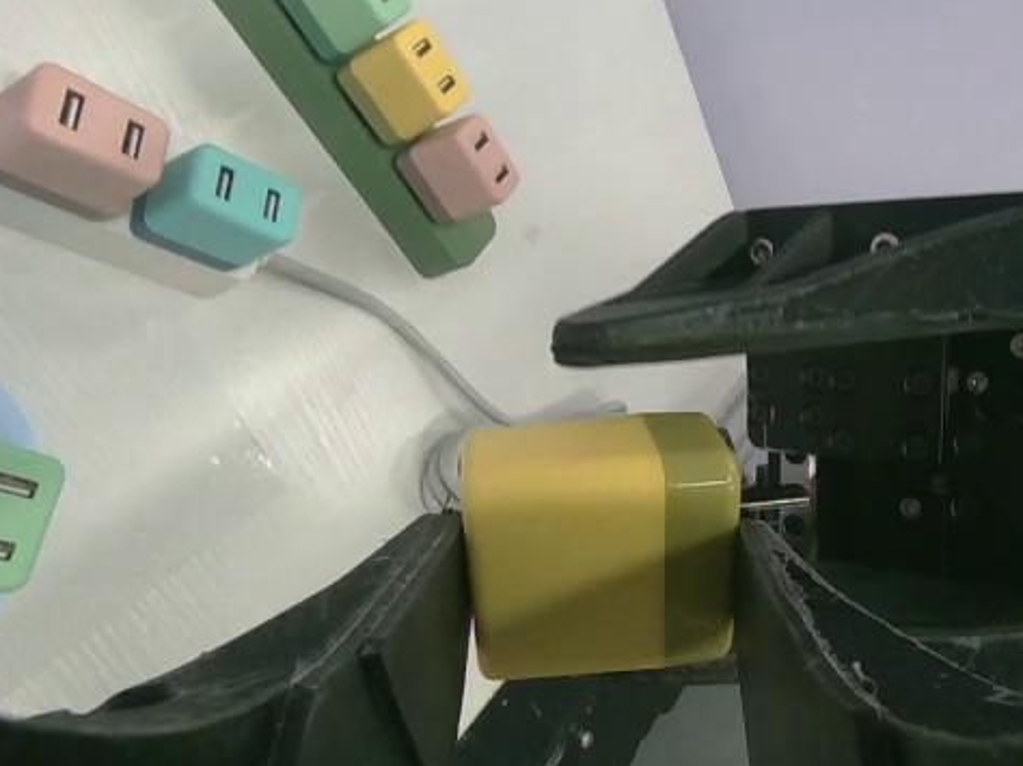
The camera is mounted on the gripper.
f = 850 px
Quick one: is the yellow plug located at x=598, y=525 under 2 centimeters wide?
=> no
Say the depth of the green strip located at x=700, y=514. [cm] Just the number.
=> 13.4
